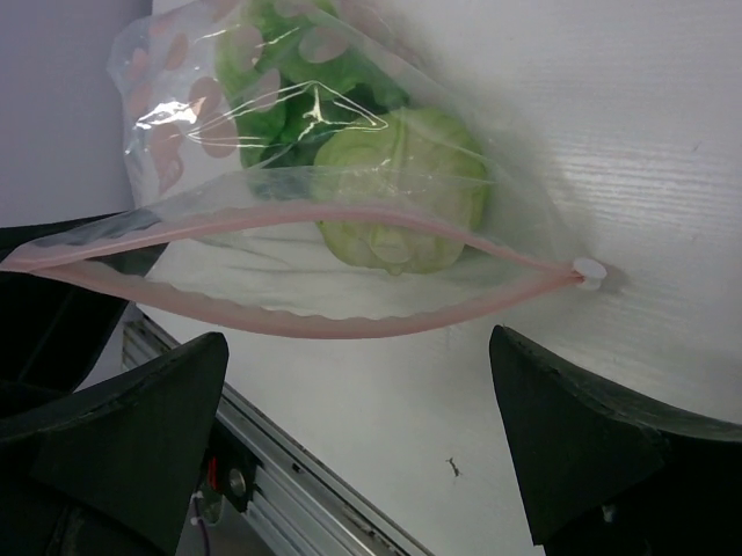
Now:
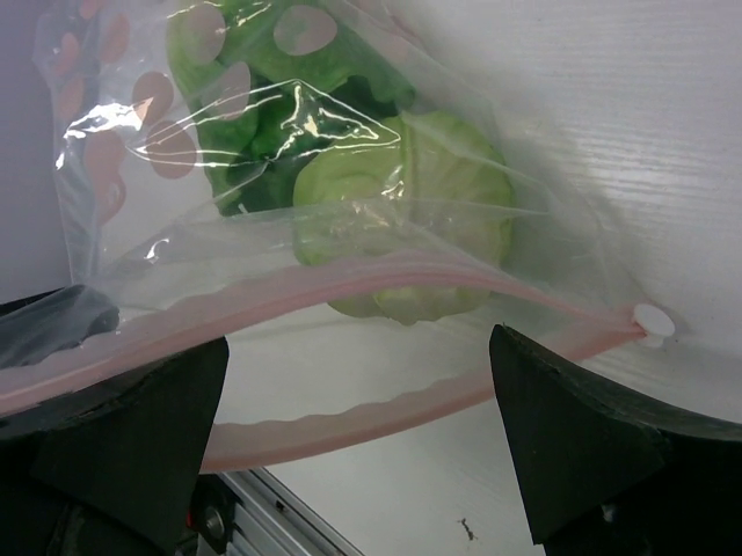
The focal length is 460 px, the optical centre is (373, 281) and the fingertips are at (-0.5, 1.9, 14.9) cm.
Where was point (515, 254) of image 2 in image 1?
[486, 223]
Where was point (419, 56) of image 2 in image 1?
[411, 70]
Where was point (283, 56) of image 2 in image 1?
[306, 64]
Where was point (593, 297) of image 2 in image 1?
[541, 251]
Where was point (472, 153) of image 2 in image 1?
[449, 142]
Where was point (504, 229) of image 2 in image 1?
[476, 199]
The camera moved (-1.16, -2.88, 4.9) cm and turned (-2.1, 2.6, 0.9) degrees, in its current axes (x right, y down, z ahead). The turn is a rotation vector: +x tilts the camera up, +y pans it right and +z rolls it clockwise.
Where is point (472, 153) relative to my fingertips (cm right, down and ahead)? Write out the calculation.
Match in image 1: (449, 142)
Lens distortion: small
Corrected for the turn = (449, 142) rotated by (2.1, -2.6, -0.9) degrees = (426, 123)
Parallax in x = 426 - 472 = -46 px
Pixels from centre = 426 - 373 = 53 px
Depth = (focal length × move right - pixels from centre × move ahead) / parallax = (460 × (-1.16) - 53 × 4.9) / (-46) = (-533.6 - 259.7) / (-46) = -793.3 / (-46) = 17.2 cm
Right of the camera = (x - centre x) × depth / focal length = (472 - 373) × 17.2 / 460 = 3.7 cm
Down from the camera = (y - centre y) × depth / focal length = (153 - 281) × 17.2 / 460 = -4.8 cm
From the fingertips = (right, down, depth) - fingertips = (3.7, -4.8, 17.2) - (-0.5, 1.9, 14.9) = (4.2, -6.7, 2.3) cm
Between the fingers? no
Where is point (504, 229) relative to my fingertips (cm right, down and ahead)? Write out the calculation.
Match in image 1: (476, 199)
Lens distortion: small
Corrected for the turn = (476, 199) rotated by (2.1, -2.6, -0.9) degrees = (454, 181)
Parallax in x = 454 - 504 = -50 px
Pixels from centre = 454 - 373 = 81 px
Depth = (focal length × move right - pixels from centre × move ahead) / parallax = (460 × (-1.16) - 81 × 4.9) / (-50) = (-533.6 - 396.9) / (-50) = -930.5 / (-50) = 18.6 cm
Right of the camera = (x - centre x) × depth / focal length = (504 - 373) × 18.6 / 460 = 5.3 cm
Down from the camera = (y - centre y) × depth / focal length = (229 - 281) × 18.6 / 460 = -2.1 cm
From the fingertips = (right, down, depth) - fingertips = (5.3, -2.1, 18.6) - (-0.5, 1.9, 14.9) = (5.8, -4.0, 3.7) cm
Between the fingers? no
